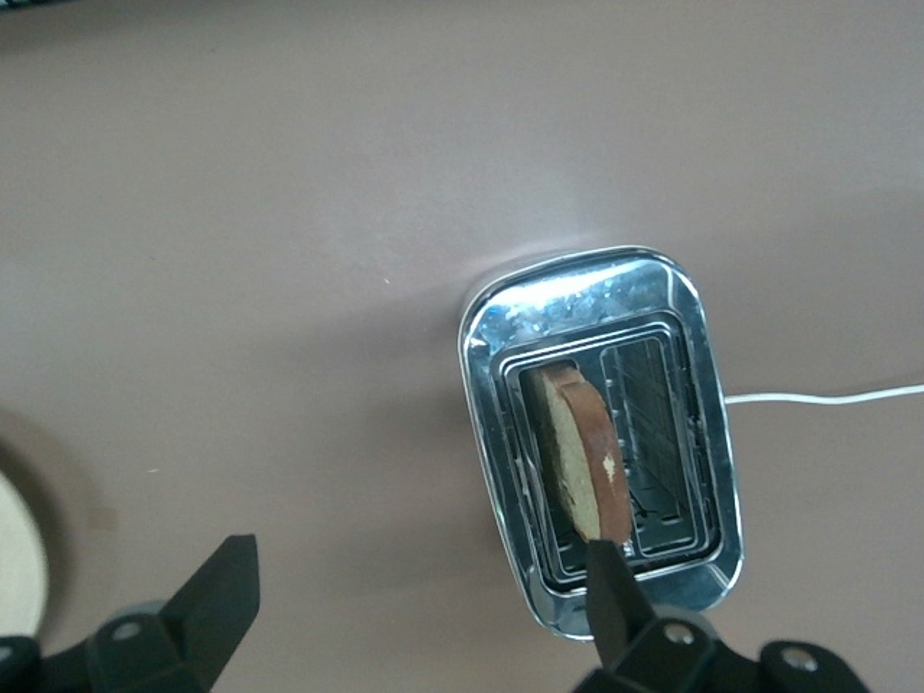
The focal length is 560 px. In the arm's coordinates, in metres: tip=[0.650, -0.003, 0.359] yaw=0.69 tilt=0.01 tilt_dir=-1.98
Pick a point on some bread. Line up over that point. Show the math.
Bread: at (582, 467)
Spot straight below the gripper: (455, 365)
Offset right in the image ≈ 0.075 m
Offset up in the image ≈ -0.024 m
Image right, in the arm's axes = (cos(yaw), sin(yaw)) = (cos(0.69), sin(0.69)) = (0.771, 0.637)
Image up, in the arm's axes = (-sin(yaw), cos(yaw)) = (-0.637, 0.771)
Move = offset right × image right + offset up × image up = 0.075 × (0.771, 0.637) + (-0.024) × (-0.637, 0.771) = (0.073, 0.029) m
Target = tip + move = (0.650, -0.003) + (0.073, 0.029) = (0.723, 0.026) m
Distance to move = √(0.073² + 0.029²) = 0.079 m
Already lined up (within 0.02 m)? 0.079 ≥ 0.02, so no
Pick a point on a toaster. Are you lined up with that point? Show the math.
Toaster: at (578, 295)
Spot straight below the gripper: (455, 365)
Offset right in the image ≈ 0.078 m
Offset up in the image ≈ 0.069 m
Image right, in the arm's axes = (cos(yaw), sin(yaw)) = (cos(0.69), sin(0.69)) = (0.771, 0.637)
Image up, in the arm's axes = (-sin(yaw), cos(yaw)) = (-0.637, 0.771)
Move = offset right × image right + offset up × image up = 0.078 × (0.771, 0.637) + 0.069 × (-0.637, 0.771) = (0.016, 0.103) m
Target = tip + move = (0.650, -0.003) + (0.016, 0.103) = (0.666, 0.100) m
Distance to move = √(0.016² + 0.103²) = 0.104 m
Lined up (within 0.02 m)? 0.104 ≥ 0.02, so no
